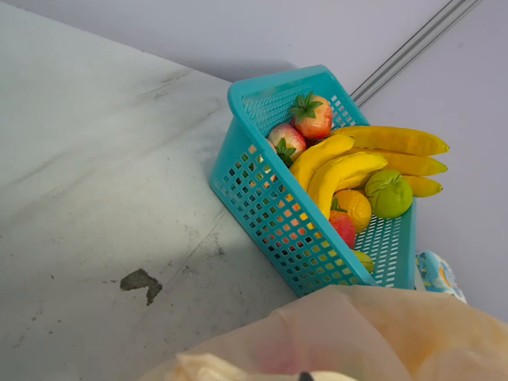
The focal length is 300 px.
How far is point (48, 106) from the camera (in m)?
0.257
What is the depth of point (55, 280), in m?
0.201
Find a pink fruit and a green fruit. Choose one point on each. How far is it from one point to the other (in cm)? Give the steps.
Pink fruit: at (286, 139), depth ≈ 42.8 cm
Green fruit: at (387, 189), depth ≈ 44.1 cm
Gap in the image plane ≈ 16.2 cm
Depth gap = 44.1 - 42.8 = 1.3 cm
Distance = √(gap in the image plane² + depth gap²) = √(16.2² + 1.3²) = 16.3 cm
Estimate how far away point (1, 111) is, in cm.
23.0
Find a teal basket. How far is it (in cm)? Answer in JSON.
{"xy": [253, 182], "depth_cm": 29.5}
